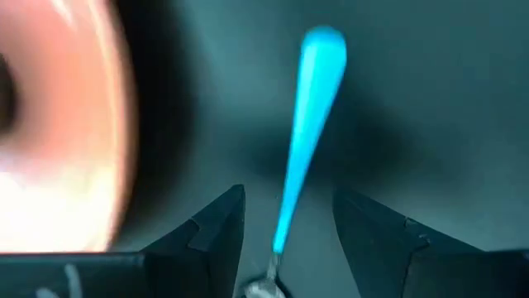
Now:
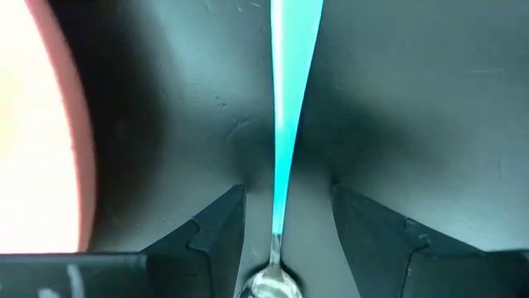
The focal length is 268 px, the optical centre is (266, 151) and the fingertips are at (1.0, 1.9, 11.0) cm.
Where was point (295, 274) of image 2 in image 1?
[287, 290]
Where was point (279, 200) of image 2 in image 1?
[286, 215]
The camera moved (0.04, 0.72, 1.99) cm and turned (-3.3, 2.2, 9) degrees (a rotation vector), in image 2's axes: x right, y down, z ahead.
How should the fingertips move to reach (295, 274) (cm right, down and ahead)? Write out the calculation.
Match in image 1: (287, 290)
Lens distortion: small
With the camera's turn undone = (287, 290) rotated by (3.3, -2.2, -9) degrees = (296, 267)
Disparity in y = 267 − 274 = -7 px, too small to triangulate
Depth by eye ≈ 13.3 cm
Right of the camera = (x − centre x) × depth ÷ focal length = (295 − 266) × 13.3 ÷ 268 = 1.4 cm
Down from the camera = (y − centre y) × depth ÷ focal length = (274 − 151) × 13.3 ÷ 268 = 6.1 cm
Offset = (right, down, depth) − fingertips = (1.4, 6.1, 13.3) − (1.0, 1.9, 11.0) = (0.4, 4.2, 2.3) cm
If I closed now, would that point be between the fingertips? no
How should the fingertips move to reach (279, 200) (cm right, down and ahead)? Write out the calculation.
Match in image 1: (286, 215)
Lens distortion: small
With the camera's turn undone = (286, 215) rotated by (3.3, -2.2, -9) degrees = (284, 196)
Disparity in x = 284 − 279 = 5 px, too small to triangulate
Depth by eye ≈ 11.5 cm
Right of the camera = (x − centre x) × depth ÷ focal length = (279 − 266) × 11.5 ÷ 268 = 0.6 cm
Down from the camera = (y − centre y) × depth ÷ focal length = (200 − 151) × 11.5 ÷ 268 = 2.1 cm
Offset = (right, down, depth) − fingertips = (0.6, 2.1, 11.5) − (1.0, 1.9, 11.0) = (-0.4, 0.2, 0.5) cm
If I closed now, would that point be between the fingertips? yes
